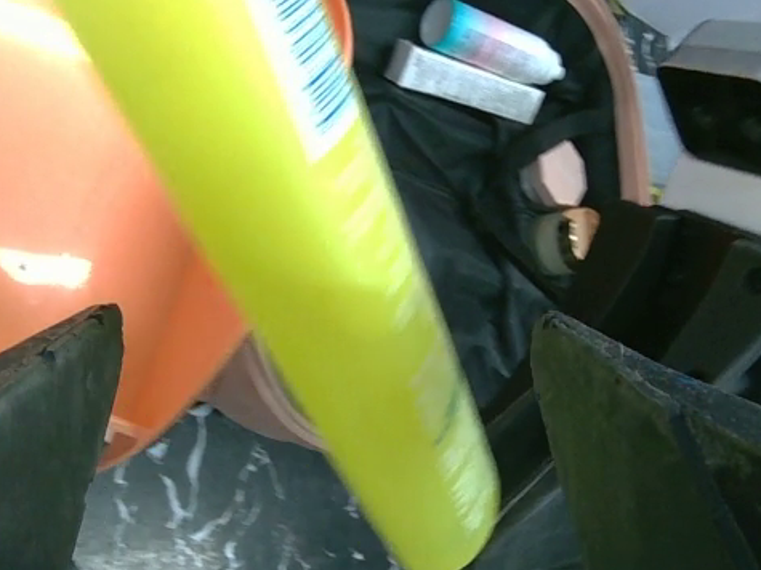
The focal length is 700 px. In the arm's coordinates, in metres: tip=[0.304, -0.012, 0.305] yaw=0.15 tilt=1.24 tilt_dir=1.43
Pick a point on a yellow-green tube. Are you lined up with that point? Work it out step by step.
Yellow-green tube: pixel (310, 218)
Where the gripper would land if lowered straight down: (324, 322)
Offset right in the picture: about -0.024 m
Offset up in the picture: about 0.013 m
Picture right, in the arm's axes = (cos(yaw), sin(yaw)) = (cos(0.15), sin(0.15)) = (0.989, 0.149)
Picture up, in the arm's axes = (-sin(yaw), cos(yaw)) = (-0.149, 0.989)
Move = offset right * picture right + offset up * picture up = -0.024 * (0.989, 0.149) + 0.013 * (-0.149, 0.989) = (-0.026, 0.009) m
Goal = tip + move = (0.304, -0.012) + (-0.026, 0.009) = (0.278, -0.003) m
Distance to move = sqrt((-0.026)^2 + 0.009^2) = 0.028 m
Lined up (within 0.02 m)? 0.028 >= 0.02, so no
